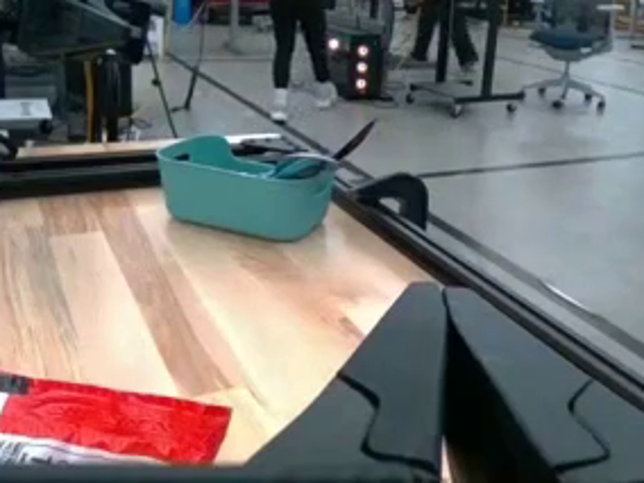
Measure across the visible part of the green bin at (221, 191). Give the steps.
True size: about 15.4 cm
Edges: (159, 169), (327, 205)
Size in pixels = sqrt((327 - 159)^2 + (205 - 169)^2) = 172 px
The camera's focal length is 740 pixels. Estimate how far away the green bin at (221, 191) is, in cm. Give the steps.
Depth = focal length * true size / size in pixels = 740 * 15.4 / 172 = 66.3 cm
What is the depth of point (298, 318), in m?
0.52
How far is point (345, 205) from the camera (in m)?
0.73
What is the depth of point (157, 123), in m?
4.18
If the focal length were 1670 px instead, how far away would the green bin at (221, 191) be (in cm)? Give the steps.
Depth = focal length * true size / size in pixels = 1670 * 15.4 / 172 = 149.5 cm
